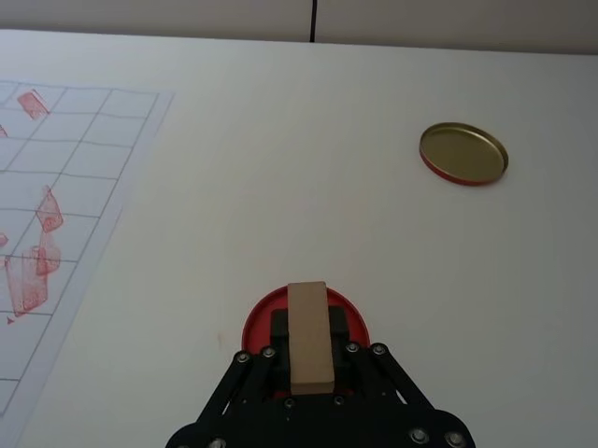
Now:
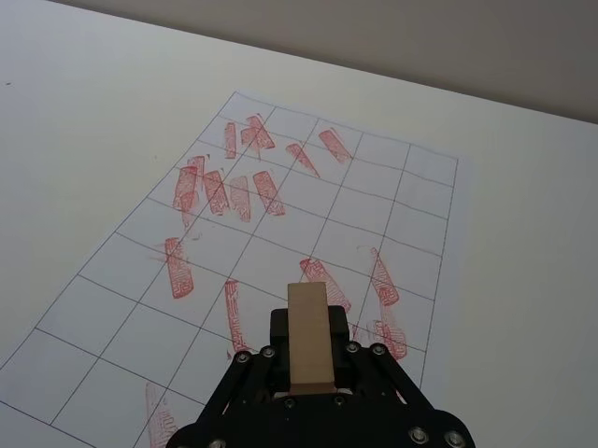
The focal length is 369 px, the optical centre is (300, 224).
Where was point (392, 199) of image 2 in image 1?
[80, 140]
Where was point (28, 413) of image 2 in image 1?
out of view
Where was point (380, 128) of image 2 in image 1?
[85, 82]
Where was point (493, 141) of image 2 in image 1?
[197, 74]
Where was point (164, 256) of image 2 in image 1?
out of view
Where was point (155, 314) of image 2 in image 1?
out of view
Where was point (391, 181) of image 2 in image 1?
[82, 125]
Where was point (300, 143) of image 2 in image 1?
out of view
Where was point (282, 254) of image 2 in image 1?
out of view
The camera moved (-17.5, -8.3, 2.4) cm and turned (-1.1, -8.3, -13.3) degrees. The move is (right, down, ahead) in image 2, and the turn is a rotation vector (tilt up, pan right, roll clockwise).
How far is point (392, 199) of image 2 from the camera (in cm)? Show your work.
Match in image 1: (80, 140)
Lens distortion: small
Corrected for the turn = (80, 140) rotated by (1.1, 8.3, 13.3) degrees = (169, 99)
Parallax in x = 169 − 392 = -223 px
Pixels from centre = 169 − 300 = -131 px
Depth = (focal length × move right − pixels from centre × move ahead) ÷ parallax = (369 × (-17.5) − (-131) × 2.4) ÷ (-223) = (-6457.5 − (-314.4)) ÷ (-223) = -6143.1 ÷ (-223) = 27.5 cm
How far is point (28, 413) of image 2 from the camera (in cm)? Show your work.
Match in image 1: out of view, so can't triangulate
Estimated depth ≈ 19.2 cm
